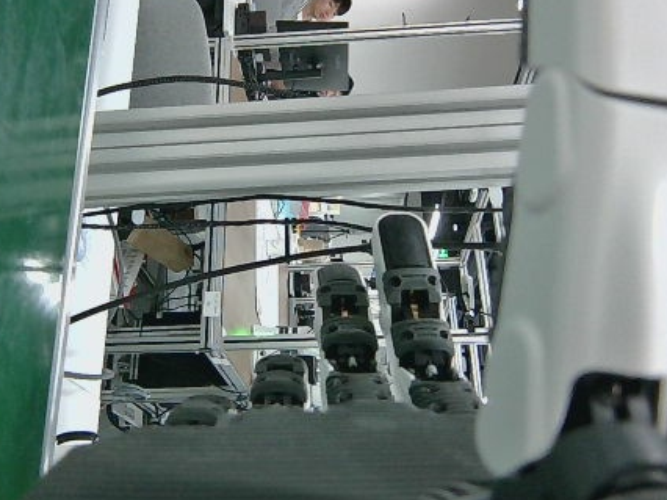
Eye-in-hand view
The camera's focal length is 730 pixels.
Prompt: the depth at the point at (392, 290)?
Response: about 23.3 cm

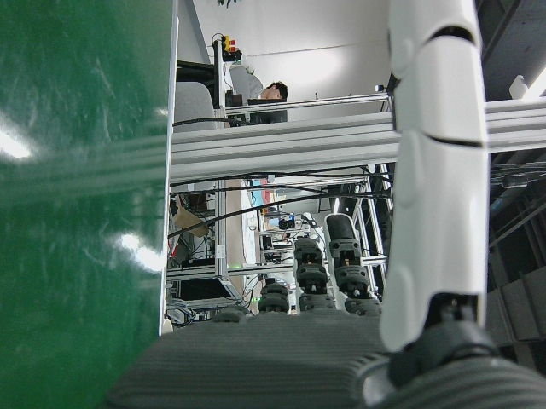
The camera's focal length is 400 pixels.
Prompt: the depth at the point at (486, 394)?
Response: about 5.6 cm

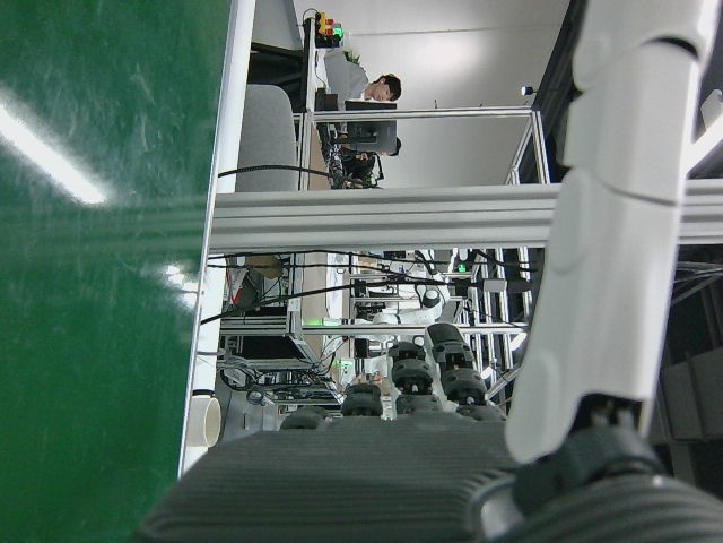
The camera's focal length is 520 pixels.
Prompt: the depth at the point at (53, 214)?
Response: about 21.3 cm

